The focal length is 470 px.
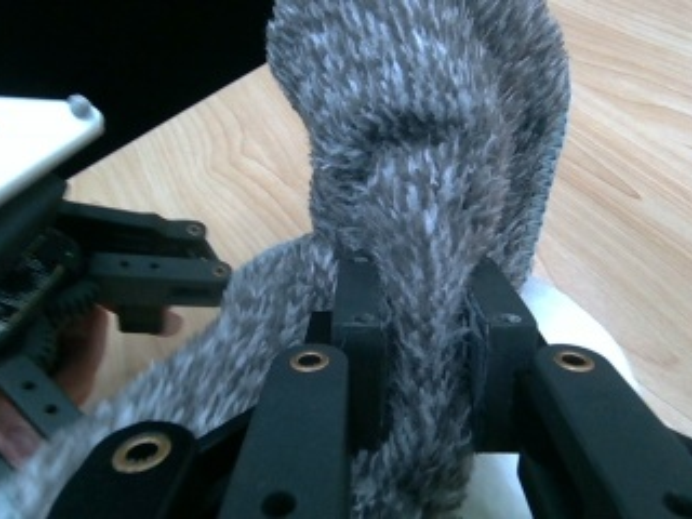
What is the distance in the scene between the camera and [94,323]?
20.6 centimetres

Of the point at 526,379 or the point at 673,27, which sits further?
the point at 673,27

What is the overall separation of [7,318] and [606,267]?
24.9cm

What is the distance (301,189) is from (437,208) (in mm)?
248

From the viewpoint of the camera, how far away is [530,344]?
2.90 inches

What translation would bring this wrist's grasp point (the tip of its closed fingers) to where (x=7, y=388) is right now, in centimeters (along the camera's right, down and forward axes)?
(-11.2, 3.0, 2.8)

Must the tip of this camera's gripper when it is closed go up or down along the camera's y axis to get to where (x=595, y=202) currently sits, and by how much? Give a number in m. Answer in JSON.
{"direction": "up", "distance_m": 0.038}

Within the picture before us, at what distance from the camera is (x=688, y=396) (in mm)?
190

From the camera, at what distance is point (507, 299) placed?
8.0cm

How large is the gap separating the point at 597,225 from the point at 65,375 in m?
0.261

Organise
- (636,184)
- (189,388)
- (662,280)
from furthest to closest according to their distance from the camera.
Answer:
(636,184) > (662,280) > (189,388)

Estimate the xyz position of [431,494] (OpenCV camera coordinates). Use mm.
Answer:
(15, 42, 84)

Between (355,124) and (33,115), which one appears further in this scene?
(33,115)

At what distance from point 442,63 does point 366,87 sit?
0.014 metres

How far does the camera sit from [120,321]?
19.9 centimetres

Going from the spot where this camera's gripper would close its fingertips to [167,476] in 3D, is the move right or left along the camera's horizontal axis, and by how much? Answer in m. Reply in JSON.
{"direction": "left", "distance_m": 0.036}

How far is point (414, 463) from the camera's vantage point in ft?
0.269

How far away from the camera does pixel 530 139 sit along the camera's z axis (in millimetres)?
110

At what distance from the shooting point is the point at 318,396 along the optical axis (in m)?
0.063

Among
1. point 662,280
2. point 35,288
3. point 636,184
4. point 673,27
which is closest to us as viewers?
point 35,288

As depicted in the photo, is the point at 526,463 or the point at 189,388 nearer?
the point at 526,463

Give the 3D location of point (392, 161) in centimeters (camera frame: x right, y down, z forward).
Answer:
(0.8, -1.8, 8.4)

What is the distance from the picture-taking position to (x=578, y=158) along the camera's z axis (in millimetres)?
270

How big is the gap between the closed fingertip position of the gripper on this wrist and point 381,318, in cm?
3.5

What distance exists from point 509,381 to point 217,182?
311mm

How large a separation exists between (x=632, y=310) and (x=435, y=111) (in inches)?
7.40

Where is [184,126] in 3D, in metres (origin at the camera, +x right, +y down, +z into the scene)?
(-0.134, -0.111, 0.401)
